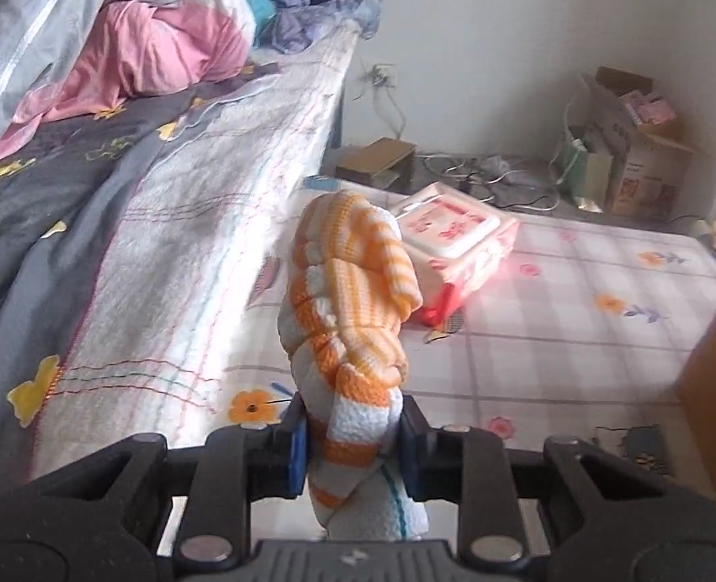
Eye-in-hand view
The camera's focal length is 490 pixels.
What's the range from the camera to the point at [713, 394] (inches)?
13 inches.
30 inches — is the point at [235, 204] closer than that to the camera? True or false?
True.
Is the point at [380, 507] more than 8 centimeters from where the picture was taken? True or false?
True.
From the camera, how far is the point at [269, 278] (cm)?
46 centimeters.
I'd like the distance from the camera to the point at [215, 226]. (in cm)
43 centimeters.
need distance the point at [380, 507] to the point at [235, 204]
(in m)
0.40 meters.
